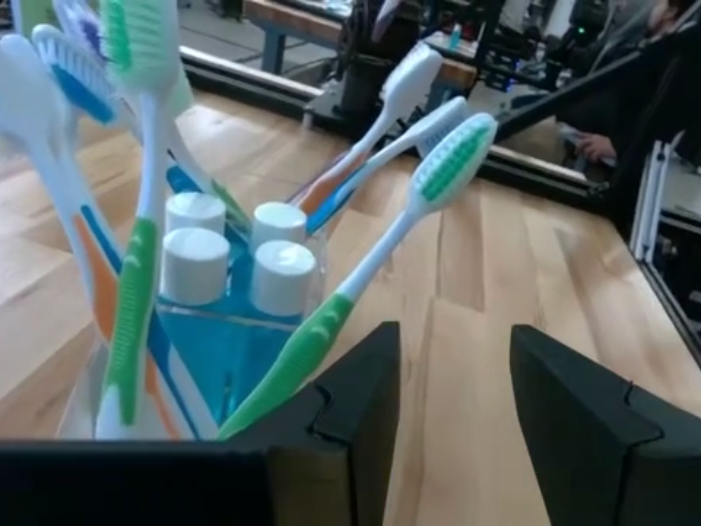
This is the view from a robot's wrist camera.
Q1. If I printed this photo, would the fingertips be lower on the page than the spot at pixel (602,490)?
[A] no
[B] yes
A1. A

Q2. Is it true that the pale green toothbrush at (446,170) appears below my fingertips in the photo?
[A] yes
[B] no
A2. B

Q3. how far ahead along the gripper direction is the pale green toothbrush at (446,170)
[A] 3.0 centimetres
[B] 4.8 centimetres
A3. A

